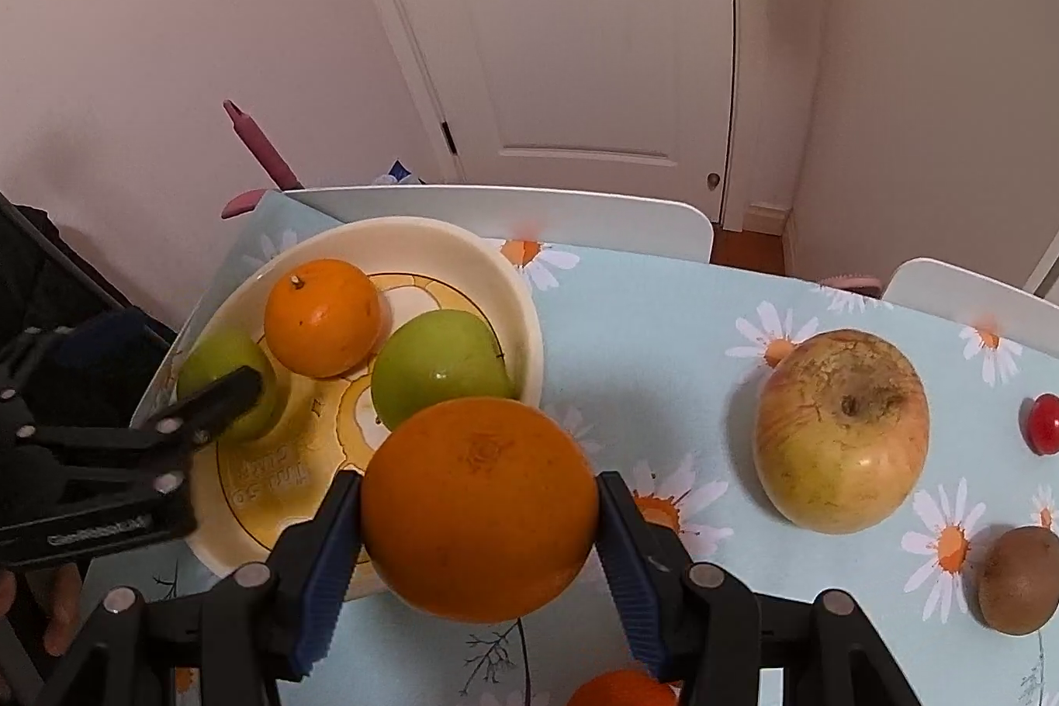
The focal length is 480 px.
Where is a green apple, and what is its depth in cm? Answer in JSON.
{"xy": [445, 356], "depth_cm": 16.7}
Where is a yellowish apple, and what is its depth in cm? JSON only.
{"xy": [842, 423], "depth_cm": 11.2}
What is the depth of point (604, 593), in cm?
15.7
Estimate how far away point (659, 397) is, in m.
0.191
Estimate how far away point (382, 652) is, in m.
0.162
